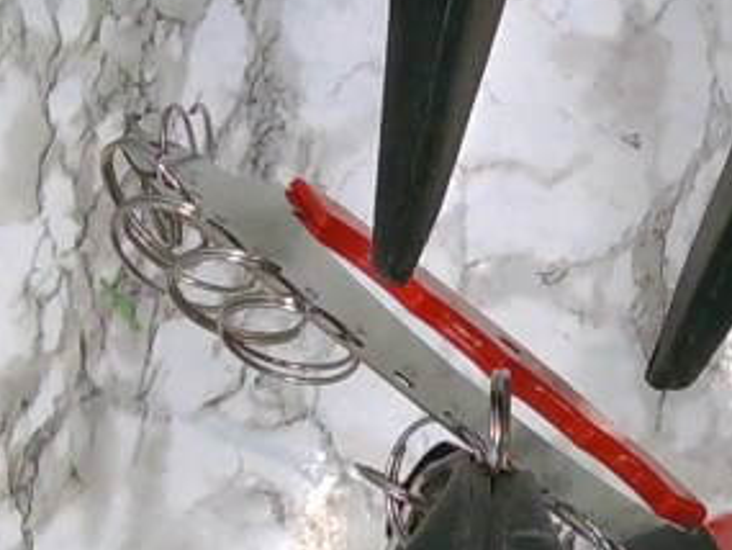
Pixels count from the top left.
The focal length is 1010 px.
Taking depth into account, point (168, 484) and point (52, 422) are 5 cm apart.
The distance between the lens and point (633, 263) is 43 cm.
Point (52, 422) sits 44 cm from the camera.
Going straight from point (633, 263) to point (106, 137) covers 23 cm.
The distance from the camera to point (106, 137) comes out to 46 cm.
